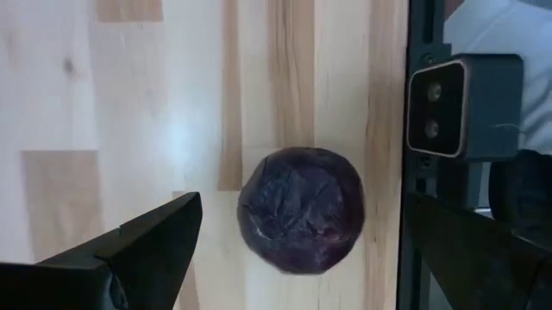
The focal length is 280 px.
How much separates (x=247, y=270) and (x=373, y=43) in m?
0.158

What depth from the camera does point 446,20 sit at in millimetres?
158

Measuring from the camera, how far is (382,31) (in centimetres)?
16.0

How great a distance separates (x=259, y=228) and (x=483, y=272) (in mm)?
82

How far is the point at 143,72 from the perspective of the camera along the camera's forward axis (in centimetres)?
16.2

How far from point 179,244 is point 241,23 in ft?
0.415

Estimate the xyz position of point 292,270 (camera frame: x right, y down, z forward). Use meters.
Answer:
(0.006, 0.052, 0.128)

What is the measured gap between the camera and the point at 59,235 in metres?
0.174

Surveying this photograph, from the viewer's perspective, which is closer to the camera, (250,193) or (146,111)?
(250,193)

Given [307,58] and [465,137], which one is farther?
[307,58]

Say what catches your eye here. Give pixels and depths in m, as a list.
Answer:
- purple round [301,209]: 0.120 m

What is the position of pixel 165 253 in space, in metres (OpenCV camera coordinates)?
(-0.033, 0.028, 0.080)

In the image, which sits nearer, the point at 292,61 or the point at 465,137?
the point at 465,137

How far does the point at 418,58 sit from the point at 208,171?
0.460ft

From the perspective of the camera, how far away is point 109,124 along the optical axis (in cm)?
16.6

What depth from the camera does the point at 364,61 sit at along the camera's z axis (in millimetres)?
162

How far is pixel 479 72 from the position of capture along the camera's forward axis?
0.110 m

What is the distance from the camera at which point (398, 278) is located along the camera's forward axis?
0.587 ft
